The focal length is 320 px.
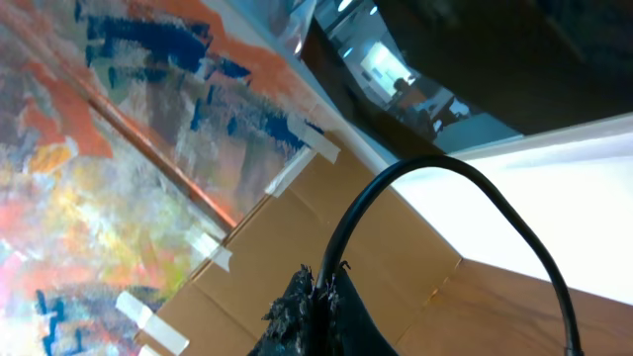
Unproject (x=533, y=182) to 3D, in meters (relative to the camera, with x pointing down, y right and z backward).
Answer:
(0.010, 0.360, -0.520)

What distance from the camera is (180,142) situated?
3.150ft

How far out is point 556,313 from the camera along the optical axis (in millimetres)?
668

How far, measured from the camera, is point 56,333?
2.844ft

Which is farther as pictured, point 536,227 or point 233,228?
point 233,228

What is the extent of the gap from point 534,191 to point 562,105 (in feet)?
0.506

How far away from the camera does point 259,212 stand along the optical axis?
38.41 inches

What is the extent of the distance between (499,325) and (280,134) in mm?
771

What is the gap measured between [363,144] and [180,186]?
57.9 cm

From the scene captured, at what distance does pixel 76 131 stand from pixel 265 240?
632 millimetres

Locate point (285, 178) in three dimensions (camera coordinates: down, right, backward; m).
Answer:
(0.007, -0.087, -0.995)

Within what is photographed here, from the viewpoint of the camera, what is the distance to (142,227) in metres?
0.926

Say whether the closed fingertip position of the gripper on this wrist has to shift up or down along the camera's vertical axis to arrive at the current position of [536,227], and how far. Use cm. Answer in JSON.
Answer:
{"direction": "down", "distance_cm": 6.4}

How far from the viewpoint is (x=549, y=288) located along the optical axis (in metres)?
0.724

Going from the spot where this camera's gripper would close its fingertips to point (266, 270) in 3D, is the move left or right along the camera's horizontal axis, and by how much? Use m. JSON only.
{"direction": "left", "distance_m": 0.140}

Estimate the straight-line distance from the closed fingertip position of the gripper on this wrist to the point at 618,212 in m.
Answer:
0.541

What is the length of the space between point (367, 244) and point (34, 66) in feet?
3.644

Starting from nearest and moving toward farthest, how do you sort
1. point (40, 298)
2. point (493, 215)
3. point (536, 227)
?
point (536, 227) → point (493, 215) → point (40, 298)

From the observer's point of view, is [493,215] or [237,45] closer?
[493,215]

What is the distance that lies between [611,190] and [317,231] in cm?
70.3

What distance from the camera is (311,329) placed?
64mm

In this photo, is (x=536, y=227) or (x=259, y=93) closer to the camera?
(x=536, y=227)

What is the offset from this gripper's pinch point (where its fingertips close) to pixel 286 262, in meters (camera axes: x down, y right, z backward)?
(0.225, -0.082, -0.873)

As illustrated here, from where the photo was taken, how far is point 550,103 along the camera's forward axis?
1.510ft

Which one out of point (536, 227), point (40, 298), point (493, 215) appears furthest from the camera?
point (40, 298)

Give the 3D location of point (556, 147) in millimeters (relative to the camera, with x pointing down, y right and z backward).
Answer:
(-40, 342, -447)

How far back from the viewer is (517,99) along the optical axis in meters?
0.498
